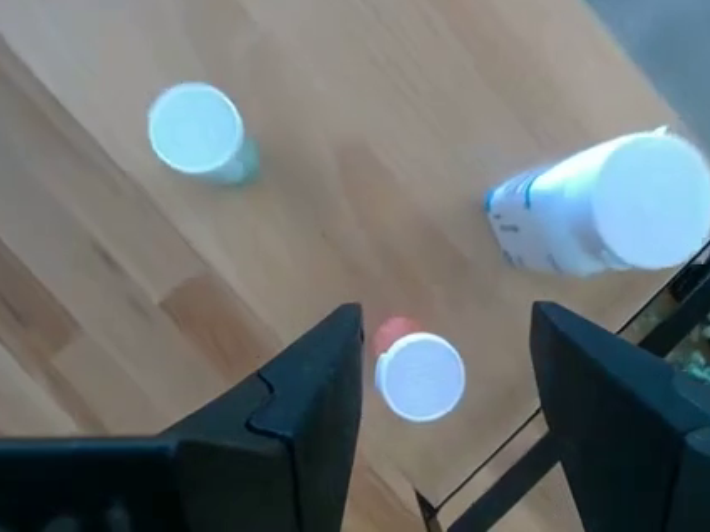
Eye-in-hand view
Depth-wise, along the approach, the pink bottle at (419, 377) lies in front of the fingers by 4.4 cm.
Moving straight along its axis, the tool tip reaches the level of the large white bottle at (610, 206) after 4.8 cm.
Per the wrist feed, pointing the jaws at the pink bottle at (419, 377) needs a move down.
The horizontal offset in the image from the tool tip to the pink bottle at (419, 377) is 0.6 cm to the left.
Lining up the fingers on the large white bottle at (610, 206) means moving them 4.6 cm to the right and 0.9 cm up.
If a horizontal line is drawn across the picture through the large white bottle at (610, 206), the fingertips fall below it.
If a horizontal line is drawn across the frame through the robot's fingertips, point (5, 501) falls below it.
